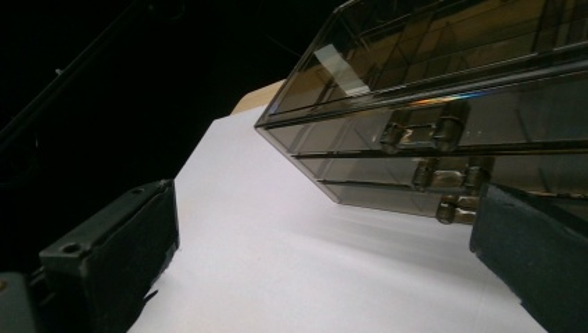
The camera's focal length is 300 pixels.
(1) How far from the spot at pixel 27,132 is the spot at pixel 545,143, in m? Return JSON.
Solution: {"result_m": 1.228}
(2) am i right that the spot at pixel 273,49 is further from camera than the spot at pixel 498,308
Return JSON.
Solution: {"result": true}
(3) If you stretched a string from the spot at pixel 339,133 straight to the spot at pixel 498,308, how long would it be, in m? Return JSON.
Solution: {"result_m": 0.116}
